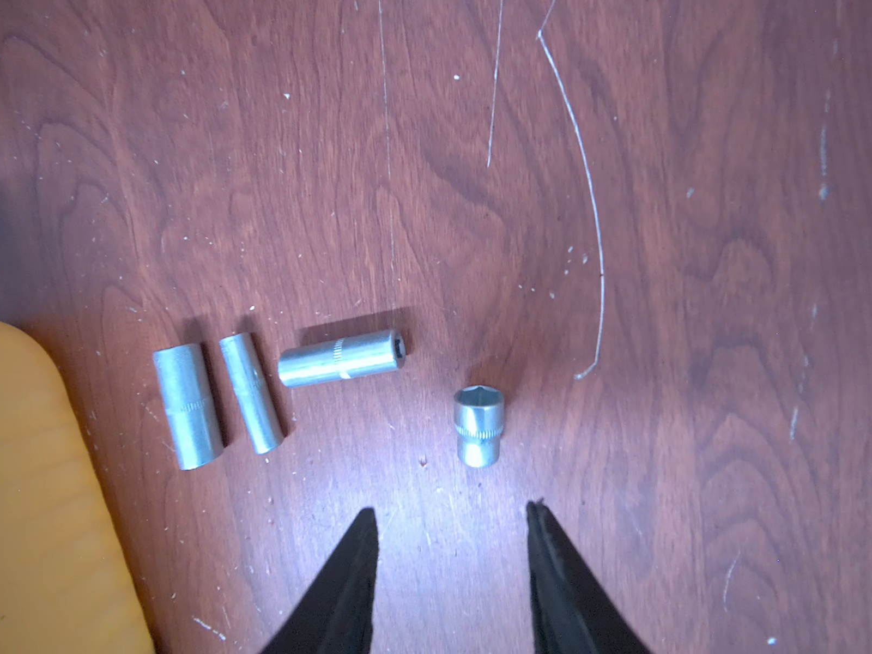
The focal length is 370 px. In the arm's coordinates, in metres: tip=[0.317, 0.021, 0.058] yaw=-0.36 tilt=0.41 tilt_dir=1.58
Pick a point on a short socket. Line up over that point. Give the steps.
Short socket: at (478, 434)
Spot straight below the gripper: (478, 469)
Gap right in the image ~ 0.000 m
Gap up in the image ~ 0.013 m
Image right, in the arm's axes = (cos(yaw), sin(yaw)) = (cos(-0.36), sin(-0.36)) = (0.936, -0.352)
Image up, in the arm's axes = (-sin(yaw), cos(yaw)) = (0.352, 0.936)
Move = gap right * image right + gap up * image up = 0.000 * (0.936, -0.352) + 0.013 * (0.352, 0.936) = (0.005, 0.012) m
New position = tip + move = (0.317, 0.021) + (0.005, 0.012) = (0.322, 0.033) m
Distance to move = sqrt(0.005**2 + 0.012**2) = 0.013 m
Already lined up (within 0.02 m)? 0.013 < 0.02, so yes
